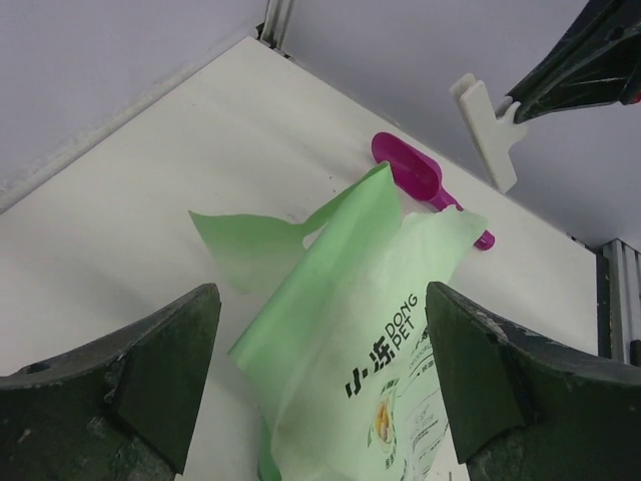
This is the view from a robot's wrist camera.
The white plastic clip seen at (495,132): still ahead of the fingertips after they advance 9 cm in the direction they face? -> Yes.
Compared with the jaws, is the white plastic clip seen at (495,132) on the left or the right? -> right
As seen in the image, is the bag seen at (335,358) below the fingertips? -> Yes.
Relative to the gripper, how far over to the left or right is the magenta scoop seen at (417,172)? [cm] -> right 13.5
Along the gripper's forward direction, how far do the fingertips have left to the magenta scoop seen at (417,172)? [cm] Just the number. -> 34.9
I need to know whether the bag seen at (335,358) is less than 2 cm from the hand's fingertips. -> No.
